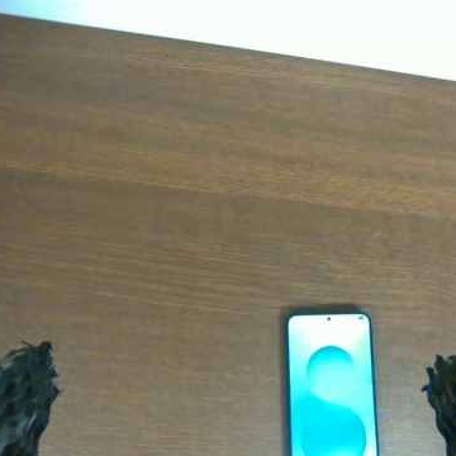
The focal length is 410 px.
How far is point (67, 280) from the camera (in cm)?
35.3
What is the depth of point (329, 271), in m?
0.379
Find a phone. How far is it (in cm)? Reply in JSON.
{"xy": [329, 337], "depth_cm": 35.8}
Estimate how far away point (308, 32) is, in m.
0.376
